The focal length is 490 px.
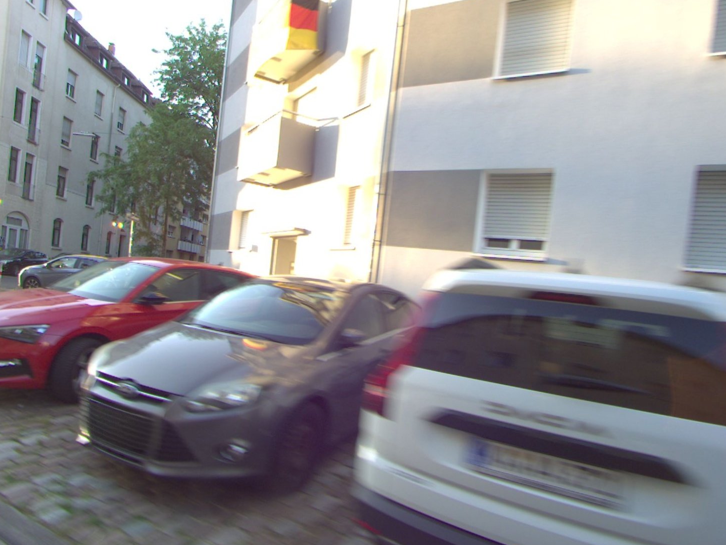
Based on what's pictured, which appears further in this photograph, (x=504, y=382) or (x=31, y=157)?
(x=31, y=157)

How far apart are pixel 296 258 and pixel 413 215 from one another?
19.0ft

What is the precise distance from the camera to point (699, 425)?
7.26 ft

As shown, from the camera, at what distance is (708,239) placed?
720cm

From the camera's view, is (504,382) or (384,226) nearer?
(504,382)

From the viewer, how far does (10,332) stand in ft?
14.0

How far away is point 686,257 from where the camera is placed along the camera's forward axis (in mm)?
7237

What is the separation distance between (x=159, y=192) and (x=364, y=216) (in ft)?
57.7

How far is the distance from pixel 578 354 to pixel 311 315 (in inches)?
173

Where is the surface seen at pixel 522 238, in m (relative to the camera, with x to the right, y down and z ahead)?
(2.56, -0.52, 8.24)

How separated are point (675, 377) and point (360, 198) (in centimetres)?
816

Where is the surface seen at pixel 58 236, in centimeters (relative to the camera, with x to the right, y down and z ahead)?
(-2234, -257, 3476)

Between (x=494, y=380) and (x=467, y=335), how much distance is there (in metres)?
1.56

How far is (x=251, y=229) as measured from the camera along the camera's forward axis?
52.7 ft

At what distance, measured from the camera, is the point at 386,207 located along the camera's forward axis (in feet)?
29.6

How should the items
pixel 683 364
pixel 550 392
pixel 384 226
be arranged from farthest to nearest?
pixel 384 226, pixel 550 392, pixel 683 364

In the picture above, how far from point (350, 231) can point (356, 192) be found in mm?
810

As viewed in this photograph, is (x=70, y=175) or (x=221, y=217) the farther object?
(x=70, y=175)

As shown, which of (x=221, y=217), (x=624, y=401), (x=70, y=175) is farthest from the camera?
(x=70, y=175)

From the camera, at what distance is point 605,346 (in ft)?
6.23

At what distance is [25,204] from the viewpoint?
30.4 m

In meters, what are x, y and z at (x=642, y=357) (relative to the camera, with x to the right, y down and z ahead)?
(1.02, 0.30, 1.88)

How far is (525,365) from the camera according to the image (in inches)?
145
